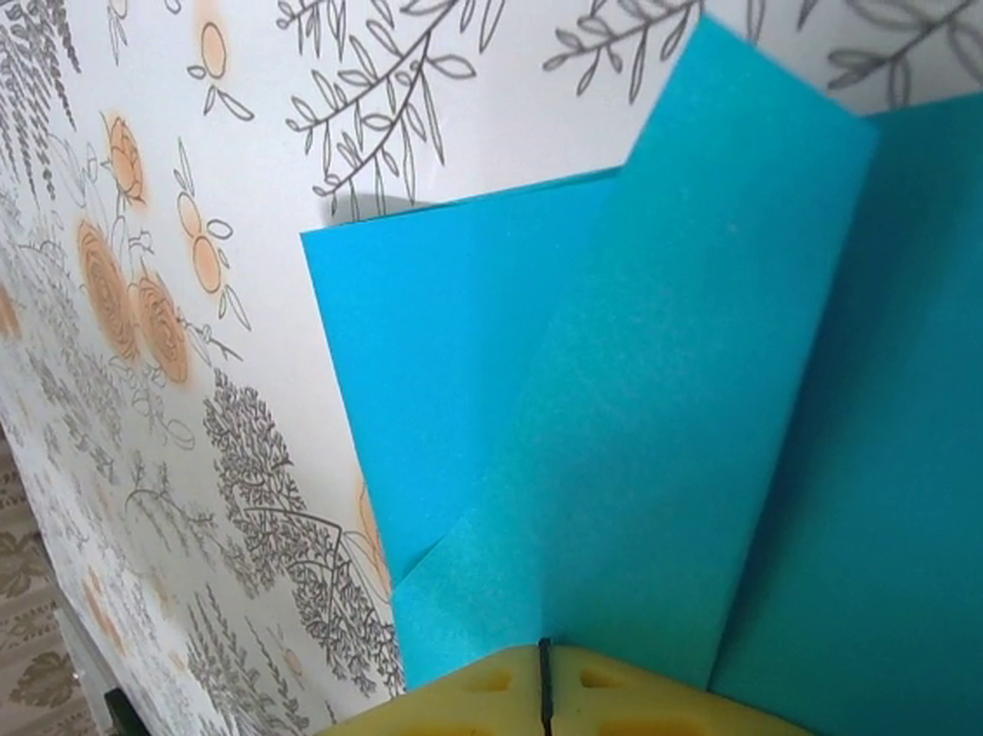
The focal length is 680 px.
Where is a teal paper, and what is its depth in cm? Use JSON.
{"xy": [601, 538], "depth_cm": 7.9}
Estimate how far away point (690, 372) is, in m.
0.07
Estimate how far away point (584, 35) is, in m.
0.06
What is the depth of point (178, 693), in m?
0.31
